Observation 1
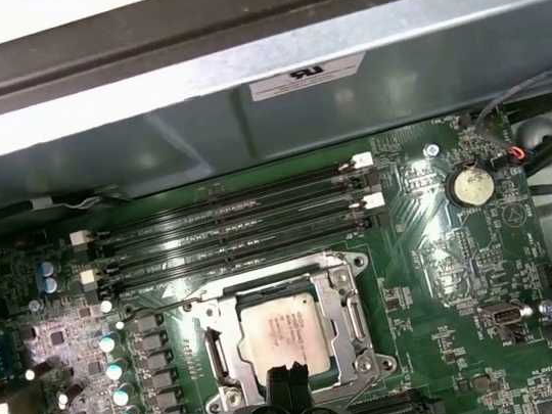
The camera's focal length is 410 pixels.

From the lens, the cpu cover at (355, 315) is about 21 centimetres away.
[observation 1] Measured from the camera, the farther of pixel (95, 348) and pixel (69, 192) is pixel (95, 348).
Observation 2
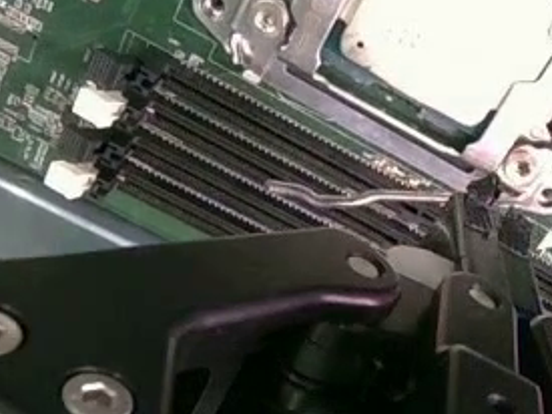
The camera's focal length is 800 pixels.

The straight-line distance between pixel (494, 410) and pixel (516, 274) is 5 centimetres.
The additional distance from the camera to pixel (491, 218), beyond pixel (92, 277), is 6 centimetres.
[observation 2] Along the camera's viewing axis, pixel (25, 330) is 8 centimetres out.
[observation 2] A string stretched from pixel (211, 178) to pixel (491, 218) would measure 8 centimetres.
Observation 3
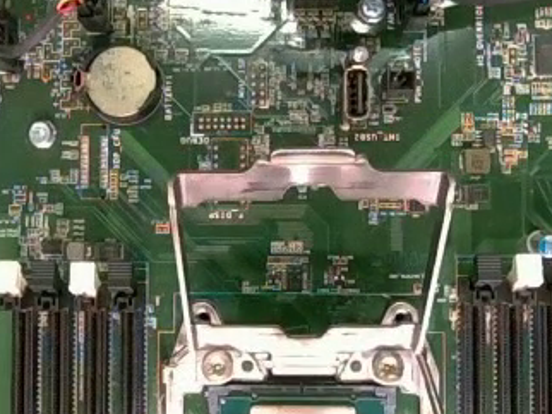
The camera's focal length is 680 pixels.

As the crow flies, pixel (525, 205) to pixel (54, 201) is 13 centimetres.
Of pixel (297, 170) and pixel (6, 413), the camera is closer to pixel (297, 170).
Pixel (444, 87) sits 19 centimetres from the camera.
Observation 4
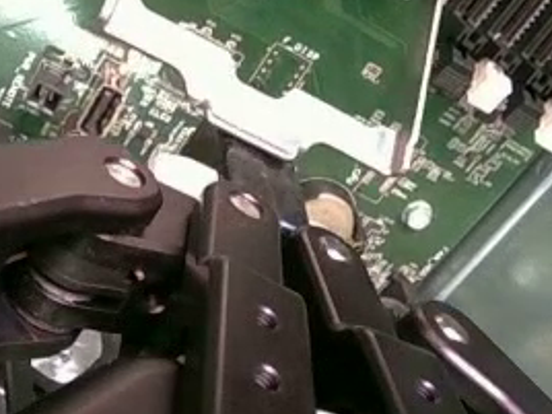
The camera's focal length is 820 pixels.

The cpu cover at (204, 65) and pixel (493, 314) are 9 centimetres apart.
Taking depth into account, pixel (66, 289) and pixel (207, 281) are 2 centimetres apart.
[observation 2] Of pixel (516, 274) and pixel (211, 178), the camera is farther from pixel (211, 178).
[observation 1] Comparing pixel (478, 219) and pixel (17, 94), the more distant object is pixel (478, 219).
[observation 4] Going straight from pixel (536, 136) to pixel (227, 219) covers 10 centimetres.
